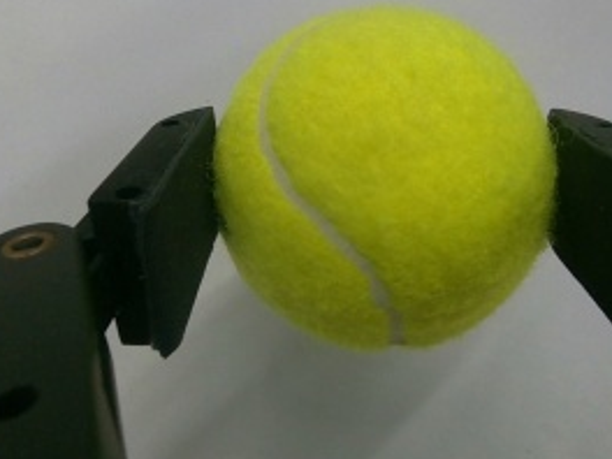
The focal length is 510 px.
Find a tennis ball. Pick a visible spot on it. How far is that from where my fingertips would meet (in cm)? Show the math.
Where the fingertips would meet: at (369, 166), depth ≈ 10.8 cm
Tennis ball: at (385, 158), depth ≈ 8.4 cm
Ahead = object depth - fingertip depth = 8.4 - 10.8 = -2.4 cm
Right of the fingertips ≈ 0.2 cm
Down from the fingertips ≈ 0.0 cm
Straight-line distance = √(ahead² + right² + down²) = √((-2.4)² + 0.2² + 0.0²) = 2.4 cm
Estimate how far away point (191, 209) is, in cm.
9.3
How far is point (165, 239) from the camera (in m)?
0.082
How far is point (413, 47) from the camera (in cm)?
9.0
